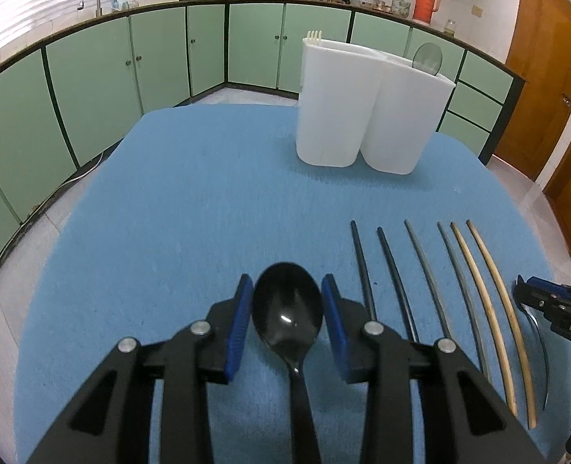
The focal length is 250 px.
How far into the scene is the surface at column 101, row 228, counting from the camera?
0.178 meters
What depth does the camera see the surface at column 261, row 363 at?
0.130 meters
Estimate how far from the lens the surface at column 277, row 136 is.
0.287 meters
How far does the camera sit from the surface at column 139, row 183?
0.217 meters
